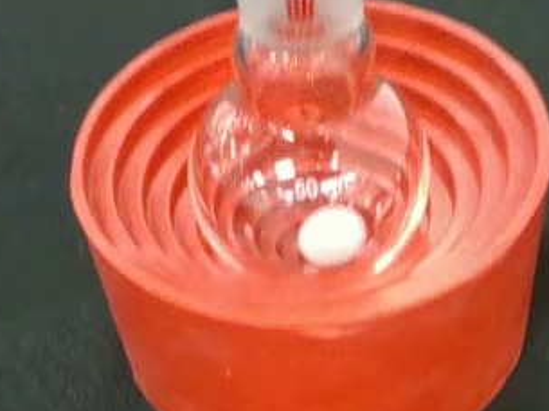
Q: Compute the depth of the small white pellet in camera coordinates. (Unit: centimetres)
A: ~20.5 cm
Q: Set the gripper width for the small white pellet: how wide is it in centimetres?
A: ~1.2 cm
